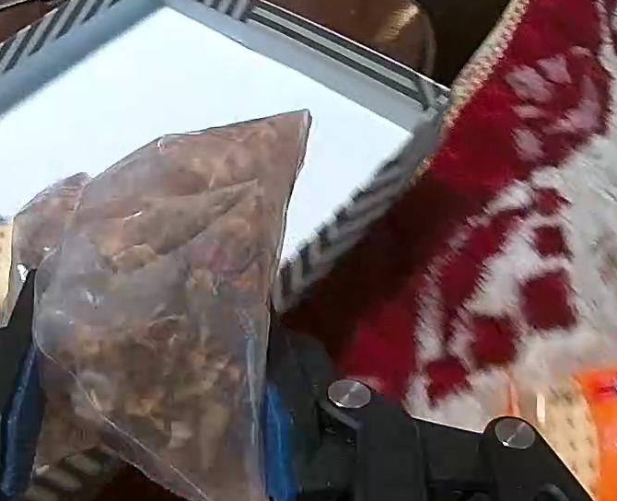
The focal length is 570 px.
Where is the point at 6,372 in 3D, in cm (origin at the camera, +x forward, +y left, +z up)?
(8.1, 4.7, -2.1)

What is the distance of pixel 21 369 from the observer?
3.26 inches

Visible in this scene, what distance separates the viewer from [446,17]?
42.6 centimetres

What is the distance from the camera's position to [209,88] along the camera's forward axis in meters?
0.299

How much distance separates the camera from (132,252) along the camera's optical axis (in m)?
0.105

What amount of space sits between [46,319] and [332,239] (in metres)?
0.135

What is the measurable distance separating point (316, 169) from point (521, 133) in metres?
0.122

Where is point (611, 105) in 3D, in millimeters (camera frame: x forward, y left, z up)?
(316, -198, 78)

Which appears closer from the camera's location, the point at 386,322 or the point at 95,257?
the point at 95,257

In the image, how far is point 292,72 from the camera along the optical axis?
30.2 centimetres

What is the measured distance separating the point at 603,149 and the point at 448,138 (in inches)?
3.64

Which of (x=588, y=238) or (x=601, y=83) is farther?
(x=601, y=83)

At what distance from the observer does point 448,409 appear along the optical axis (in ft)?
0.727

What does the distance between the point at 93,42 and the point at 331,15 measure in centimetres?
15.3

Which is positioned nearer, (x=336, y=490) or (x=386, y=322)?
(x=336, y=490)

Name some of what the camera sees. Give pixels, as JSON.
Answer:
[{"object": "clear snack bag", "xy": [177, 291]}]

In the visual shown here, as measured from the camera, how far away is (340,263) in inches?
10.35

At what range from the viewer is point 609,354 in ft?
0.742
